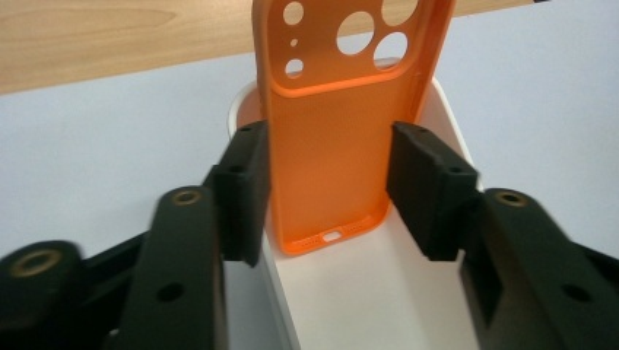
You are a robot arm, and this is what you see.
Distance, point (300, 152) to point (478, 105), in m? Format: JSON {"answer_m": 0.193}
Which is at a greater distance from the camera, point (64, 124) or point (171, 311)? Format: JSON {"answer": "point (64, 124)"}
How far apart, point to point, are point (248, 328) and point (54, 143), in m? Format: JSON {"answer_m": 0.162}
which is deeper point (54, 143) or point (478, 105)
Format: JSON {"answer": "point (478, 105)"}
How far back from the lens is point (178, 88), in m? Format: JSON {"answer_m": 0.215}
